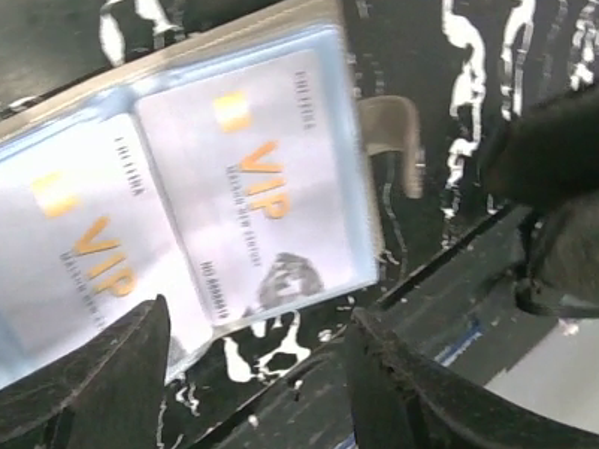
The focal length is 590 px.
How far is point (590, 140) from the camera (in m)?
0.10
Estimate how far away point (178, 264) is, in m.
0.18
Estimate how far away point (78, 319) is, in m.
0.17
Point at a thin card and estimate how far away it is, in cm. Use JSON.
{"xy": [239, 142], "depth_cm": 17.3}
